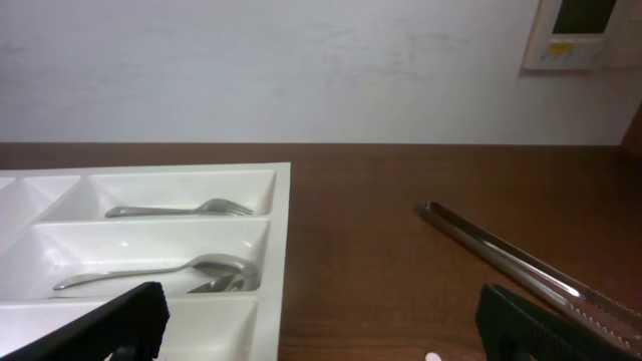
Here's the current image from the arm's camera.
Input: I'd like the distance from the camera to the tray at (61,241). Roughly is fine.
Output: approximately 33 centimetres
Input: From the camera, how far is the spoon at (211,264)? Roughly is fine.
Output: approximately 33 centimetres
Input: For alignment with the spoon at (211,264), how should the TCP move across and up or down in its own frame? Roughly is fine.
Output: left 11 centimetres, down 14 centimetres
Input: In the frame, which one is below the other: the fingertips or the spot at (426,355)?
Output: the spot at (426,355)
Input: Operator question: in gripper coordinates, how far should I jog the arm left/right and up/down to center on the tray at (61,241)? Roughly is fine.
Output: left 27 centimetres, down 13 centimetres
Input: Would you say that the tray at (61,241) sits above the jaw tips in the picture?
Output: yes
